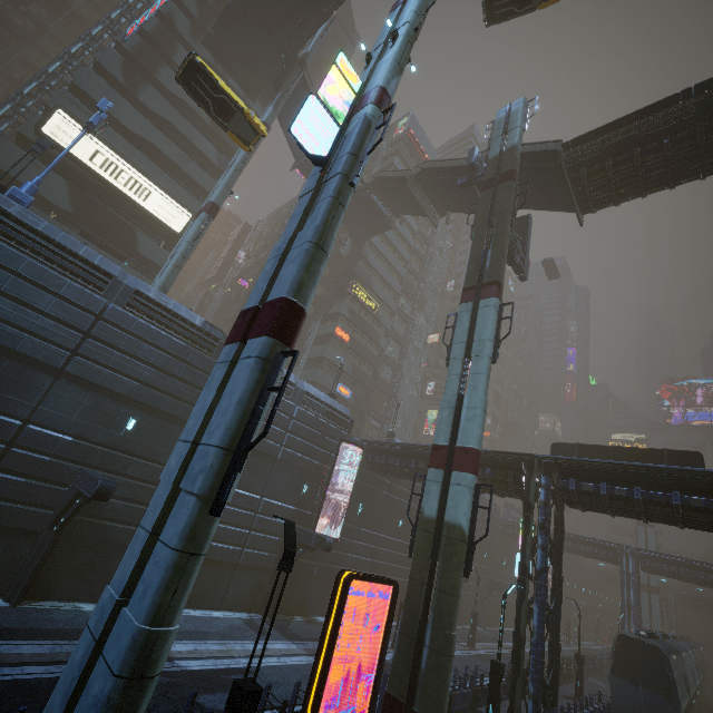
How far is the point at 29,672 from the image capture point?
9.87 metres

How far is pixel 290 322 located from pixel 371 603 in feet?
91.8

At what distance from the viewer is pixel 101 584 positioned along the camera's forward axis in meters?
15.7

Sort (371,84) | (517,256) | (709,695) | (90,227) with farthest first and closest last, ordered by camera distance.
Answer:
1. (709,695)
2. (90,227)
3. (517,256)
4. (371,84)

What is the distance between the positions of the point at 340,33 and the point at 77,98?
45.9 metres

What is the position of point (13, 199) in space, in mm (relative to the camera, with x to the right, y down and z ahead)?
(-14887, -6802, 15492)

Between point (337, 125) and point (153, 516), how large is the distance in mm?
11845

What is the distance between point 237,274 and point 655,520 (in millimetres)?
52620

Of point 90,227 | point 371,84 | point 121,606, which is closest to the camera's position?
point 121,606

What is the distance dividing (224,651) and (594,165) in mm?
31846

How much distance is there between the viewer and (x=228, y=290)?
2055 inches

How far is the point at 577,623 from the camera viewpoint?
6688 cm

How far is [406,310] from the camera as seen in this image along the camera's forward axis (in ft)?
187

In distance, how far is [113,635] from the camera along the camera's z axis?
5.98m

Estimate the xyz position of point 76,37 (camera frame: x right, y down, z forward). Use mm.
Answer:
(-39371, -44850, 50094)

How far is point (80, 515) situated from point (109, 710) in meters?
13.1

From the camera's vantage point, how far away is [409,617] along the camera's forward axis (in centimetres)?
1333

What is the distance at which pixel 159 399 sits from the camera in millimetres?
17844

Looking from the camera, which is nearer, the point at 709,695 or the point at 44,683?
the point at 44,683

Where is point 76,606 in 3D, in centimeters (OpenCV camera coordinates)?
(-1145, 1022, 1456)

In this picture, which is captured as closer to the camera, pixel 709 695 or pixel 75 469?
pixel 75 469

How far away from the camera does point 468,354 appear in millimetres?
17453
